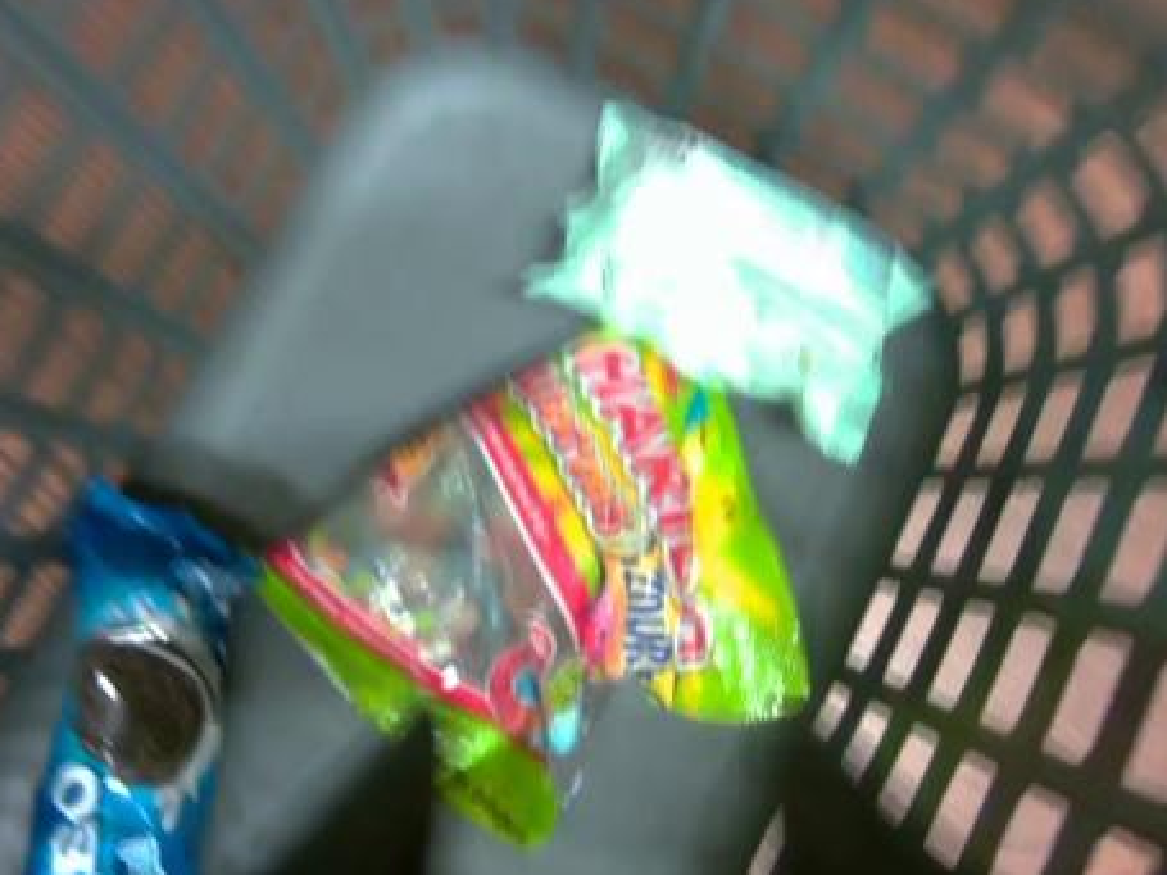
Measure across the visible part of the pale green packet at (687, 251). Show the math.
Real size ≈ 11.2 cm
Endpoints: (582, 195), (877, 355)
Size in pixels = sqrt((877 - 582)^2 + (355 - 195)^2) = 336 px
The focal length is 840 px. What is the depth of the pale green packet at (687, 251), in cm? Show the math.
Depth = focal length * real size / size in pixels = 840 * 11.2 / 336 = 28.0 cm
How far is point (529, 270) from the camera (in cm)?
29.3
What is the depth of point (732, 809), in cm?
28.0
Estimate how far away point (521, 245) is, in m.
0.293
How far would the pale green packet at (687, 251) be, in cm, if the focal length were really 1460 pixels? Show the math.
Depth = focal length * real size / size in pixels = 1460 * 11.2 / 336 = 48.7 cm
